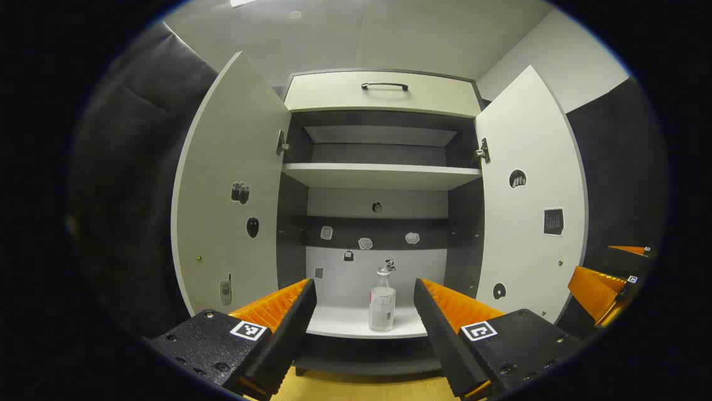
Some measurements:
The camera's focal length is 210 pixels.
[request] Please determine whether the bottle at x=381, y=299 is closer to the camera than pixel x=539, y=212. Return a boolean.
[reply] false
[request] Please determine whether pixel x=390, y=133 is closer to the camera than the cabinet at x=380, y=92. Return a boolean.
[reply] false
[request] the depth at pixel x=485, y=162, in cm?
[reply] 37.3
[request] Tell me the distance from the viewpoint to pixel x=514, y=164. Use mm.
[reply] 275
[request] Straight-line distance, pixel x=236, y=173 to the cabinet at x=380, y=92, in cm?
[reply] 37.6
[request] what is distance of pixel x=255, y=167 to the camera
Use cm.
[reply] 32.0
